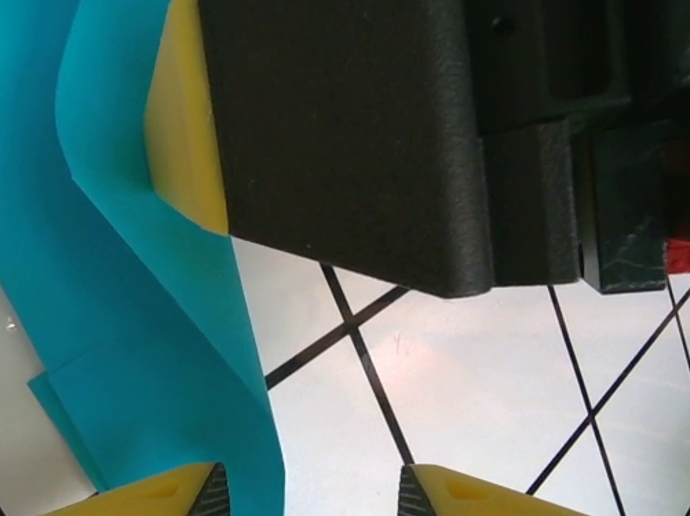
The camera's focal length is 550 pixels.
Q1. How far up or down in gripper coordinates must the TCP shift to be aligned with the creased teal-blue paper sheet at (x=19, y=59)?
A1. It's 0.065 m up in the gripper's frame.

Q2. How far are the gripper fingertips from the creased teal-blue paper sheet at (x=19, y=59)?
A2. 0.106 m away.

